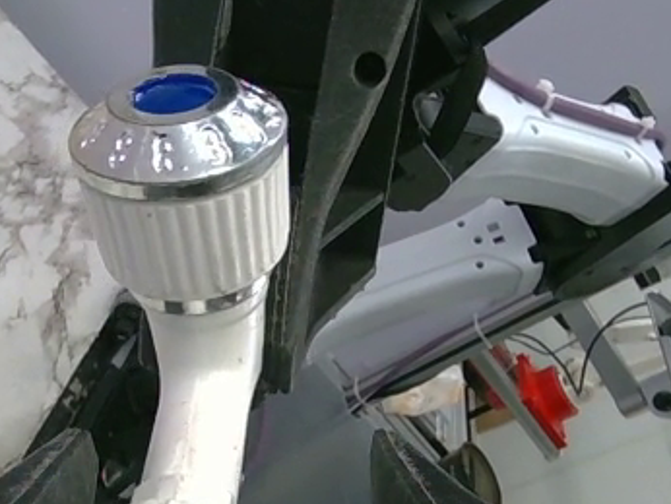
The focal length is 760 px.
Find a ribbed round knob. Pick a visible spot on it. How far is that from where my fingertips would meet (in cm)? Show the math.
Where the fingertips would meet: pixel (231, 447), depth: about 14.9 cm
Ribbed round knob: pixel (179, 156), depth: about 12.0 cm
Ahead = object depth - fingertip depth = 12.0 - 14.9 = -2.9 cm
Right of the fingertips: about -0.7 cm
Down from the fingertips: about -5.0 cm
Distance = sqrt(ahead^2 + right^2 + down^2) = sqrt((-2.9)^2 + (-0.7)^2 + (-5.0)^2) = 5.8 cm
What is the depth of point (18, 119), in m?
0.677
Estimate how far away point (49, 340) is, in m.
0.585
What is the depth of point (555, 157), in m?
0.409
